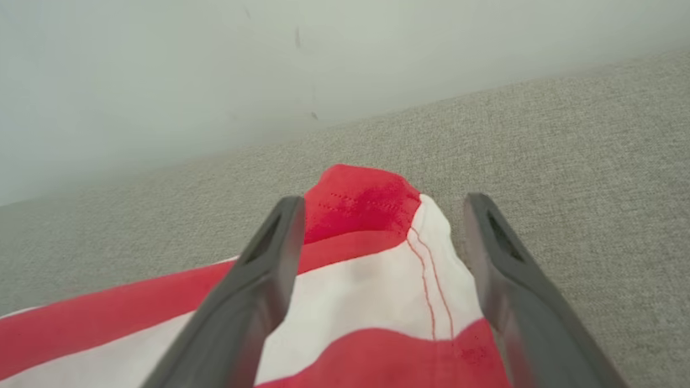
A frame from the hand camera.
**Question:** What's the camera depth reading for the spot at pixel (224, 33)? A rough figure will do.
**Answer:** 0.41 m

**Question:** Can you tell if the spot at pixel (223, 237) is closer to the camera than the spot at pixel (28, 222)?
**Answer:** yep

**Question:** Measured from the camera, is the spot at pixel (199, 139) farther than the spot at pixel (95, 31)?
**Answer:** yep

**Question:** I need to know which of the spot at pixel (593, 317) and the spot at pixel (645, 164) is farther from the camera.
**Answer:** the spot at pixel (645, 164)

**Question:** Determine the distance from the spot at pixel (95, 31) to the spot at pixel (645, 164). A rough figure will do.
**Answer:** 0.49 m

